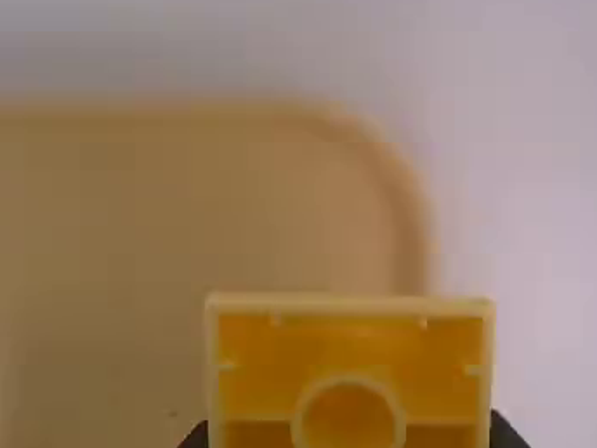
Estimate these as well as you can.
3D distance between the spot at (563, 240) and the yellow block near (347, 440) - 0.088 metres
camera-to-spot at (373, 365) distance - 0.082 metres
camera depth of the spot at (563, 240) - 0.148 metres
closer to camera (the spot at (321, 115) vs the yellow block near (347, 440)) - the yellow block near (347, 440)
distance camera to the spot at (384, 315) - 0.082 metres
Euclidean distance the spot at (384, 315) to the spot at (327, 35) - 0.084 metres
